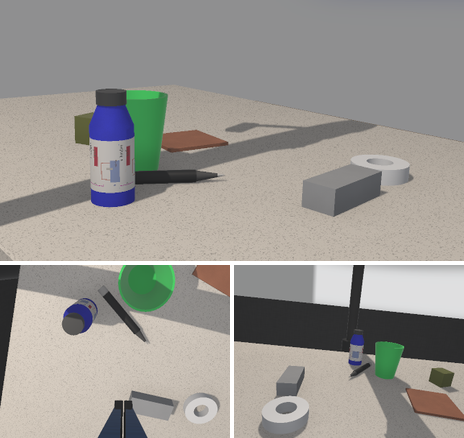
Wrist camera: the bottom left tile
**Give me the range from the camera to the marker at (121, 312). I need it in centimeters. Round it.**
40 centimeters

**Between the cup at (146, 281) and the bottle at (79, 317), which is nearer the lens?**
The bottle

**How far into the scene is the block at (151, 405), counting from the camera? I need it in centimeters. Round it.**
46 centimeters

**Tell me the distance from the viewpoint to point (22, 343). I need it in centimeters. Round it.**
45 centimeters

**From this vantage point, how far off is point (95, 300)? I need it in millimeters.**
415 millimeters

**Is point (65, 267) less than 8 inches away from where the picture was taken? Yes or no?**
No

